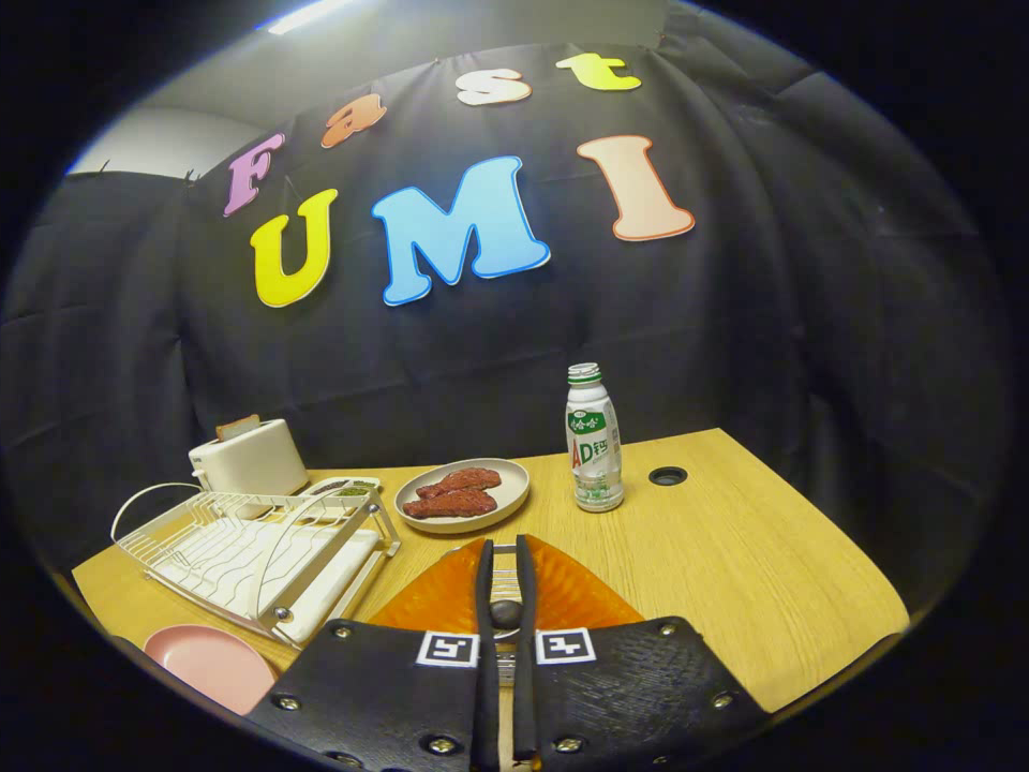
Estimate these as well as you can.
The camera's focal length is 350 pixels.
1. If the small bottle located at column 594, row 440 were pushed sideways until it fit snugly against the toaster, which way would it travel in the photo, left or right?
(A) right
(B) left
(B)
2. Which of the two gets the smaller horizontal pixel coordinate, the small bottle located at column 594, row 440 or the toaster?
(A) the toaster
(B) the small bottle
(A)
